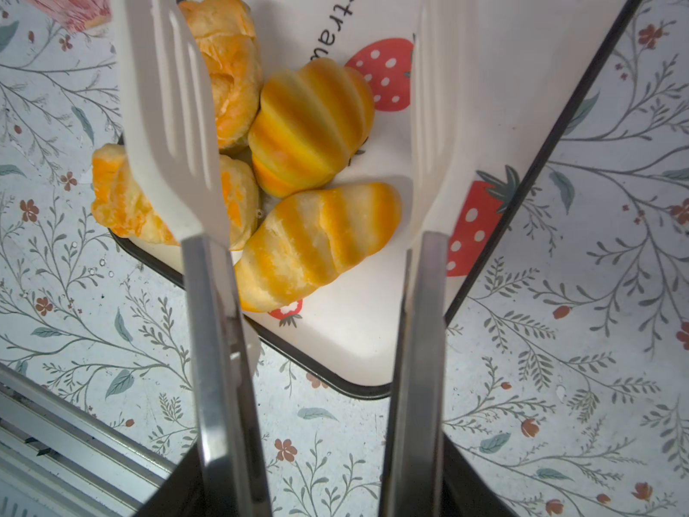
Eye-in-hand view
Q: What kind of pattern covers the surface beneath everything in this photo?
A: The surface is pale with a printed pattern of leafy stems and small reddish flowers.
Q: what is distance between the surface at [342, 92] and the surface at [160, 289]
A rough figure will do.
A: 0.20 metres.
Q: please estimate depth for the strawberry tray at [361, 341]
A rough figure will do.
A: 0.22 metres.
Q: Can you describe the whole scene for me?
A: Seen from above, a white dark-rimmed tray printed with strawberries holds several golden bread-like pieces bunched near one corner. It rests on a pale floral surface, with a metallic rail-like strip at the lower left. Two white slotted gripper fingers on metal arms reach in from the bottom.
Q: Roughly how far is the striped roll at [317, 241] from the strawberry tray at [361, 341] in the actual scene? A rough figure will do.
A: 0.08 metres.
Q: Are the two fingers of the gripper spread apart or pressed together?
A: Spread apart
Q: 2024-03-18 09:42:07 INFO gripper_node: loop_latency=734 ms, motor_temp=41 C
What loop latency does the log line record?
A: 734 ms
